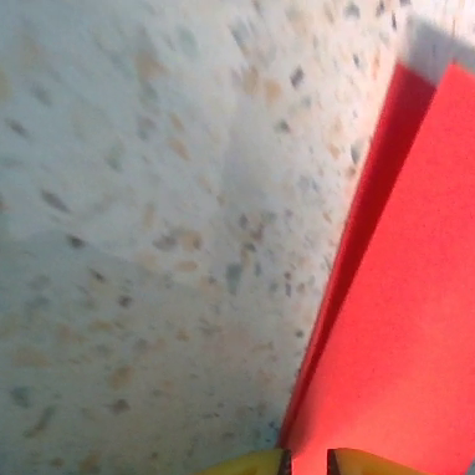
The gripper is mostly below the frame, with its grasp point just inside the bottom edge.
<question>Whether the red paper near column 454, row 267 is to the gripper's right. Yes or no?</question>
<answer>Yes</answer>
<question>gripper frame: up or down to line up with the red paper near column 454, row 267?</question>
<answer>up</answer>
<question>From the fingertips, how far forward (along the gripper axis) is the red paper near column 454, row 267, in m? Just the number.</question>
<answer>0.034</answer>
